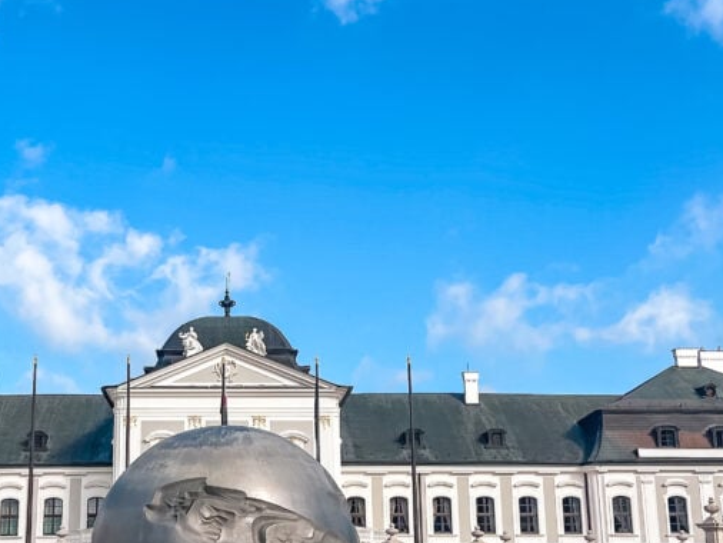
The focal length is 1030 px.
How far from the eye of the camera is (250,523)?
353 inches

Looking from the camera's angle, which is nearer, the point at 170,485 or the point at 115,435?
the point at 170,485

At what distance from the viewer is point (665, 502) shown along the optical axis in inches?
1894

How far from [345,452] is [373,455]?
1.43 metres

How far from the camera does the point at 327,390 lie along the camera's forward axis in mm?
45882

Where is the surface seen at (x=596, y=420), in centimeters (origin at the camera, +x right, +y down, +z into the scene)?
(1105, 716, 5038)

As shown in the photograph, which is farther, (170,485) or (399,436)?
(399,436)

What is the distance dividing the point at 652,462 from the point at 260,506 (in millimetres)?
42251

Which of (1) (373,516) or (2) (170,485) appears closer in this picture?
(2) (170,485)

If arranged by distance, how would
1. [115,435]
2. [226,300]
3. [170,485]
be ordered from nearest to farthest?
[170,485], [115,435], [226,300]

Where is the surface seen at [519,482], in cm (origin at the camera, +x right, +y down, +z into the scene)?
(731, 991, 4905)

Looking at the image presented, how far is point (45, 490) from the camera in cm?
4670

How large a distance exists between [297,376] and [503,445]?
37.5ft

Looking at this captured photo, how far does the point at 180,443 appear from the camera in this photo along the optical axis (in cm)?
960

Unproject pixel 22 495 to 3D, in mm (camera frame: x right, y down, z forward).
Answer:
(-15746, 10418, 46264)

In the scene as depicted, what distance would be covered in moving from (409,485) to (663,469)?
37.6 ft

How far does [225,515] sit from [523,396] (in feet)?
155

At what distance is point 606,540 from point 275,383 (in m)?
16.4

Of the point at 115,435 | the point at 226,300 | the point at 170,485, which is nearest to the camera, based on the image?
the point at 170,485

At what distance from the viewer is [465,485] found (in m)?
49.0

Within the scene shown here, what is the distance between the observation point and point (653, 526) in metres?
47.6

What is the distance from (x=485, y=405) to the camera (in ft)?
177

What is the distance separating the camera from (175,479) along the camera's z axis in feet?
29.9
